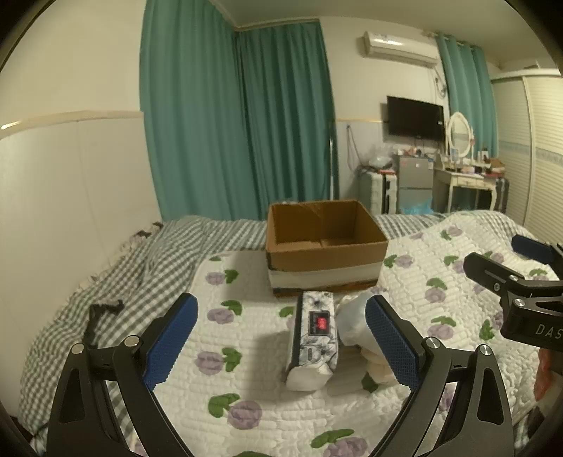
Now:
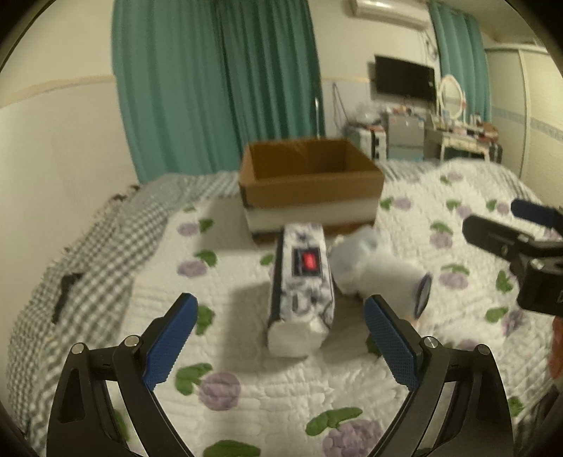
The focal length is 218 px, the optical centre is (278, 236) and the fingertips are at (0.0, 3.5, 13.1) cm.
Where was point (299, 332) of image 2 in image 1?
[311, 374]
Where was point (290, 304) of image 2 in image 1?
[306, 354]
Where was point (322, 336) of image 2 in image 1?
[328, 376]
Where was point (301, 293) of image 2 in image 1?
[314, 347]
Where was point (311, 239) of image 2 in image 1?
[323, 305]
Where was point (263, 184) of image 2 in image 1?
[285, 250]
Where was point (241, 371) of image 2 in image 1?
[263, 400]
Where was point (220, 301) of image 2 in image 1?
[246, 345]
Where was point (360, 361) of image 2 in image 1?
[356, 396]
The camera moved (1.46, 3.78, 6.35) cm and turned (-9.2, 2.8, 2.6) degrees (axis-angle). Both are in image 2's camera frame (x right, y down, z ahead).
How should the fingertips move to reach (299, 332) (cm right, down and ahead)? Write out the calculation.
Match in image 1: (311, 374)
Lens distortion: too large to triangulate
Estimated depth ≈ 15.2 cm
Right of the camera ≈ 1.6 cm
Down from the camera ≈ 7.3 cm
Offset = (right, down, depth) - fingertips = (1.6, 7.3, 15.2) - (0.0, 3.5, 13.1) = (1.6, 3.8, 2.1) cm
Between the fingers? no
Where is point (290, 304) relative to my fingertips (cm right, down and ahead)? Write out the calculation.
Match in image 1: (306, 354)
Lens distortion: too large to triangulate
Estimated depth ≈ 15.3 cm
Right of the camera = (x - centre x) × depth / focal length = (290 - 278) × 15.3 / 218 = 0.8 cm
Down from the camera = (y - centre y) × depth / focal length = (304 - 236) × 15.3 / 218 = 4.8 cm
Offset = (right, down, depth) - fingertips = (0.8, 4.8, 15.3) - (0.0, 3.5, 13.1) = (0.8, 1.3, 2.2) cm
Between the fingers? no
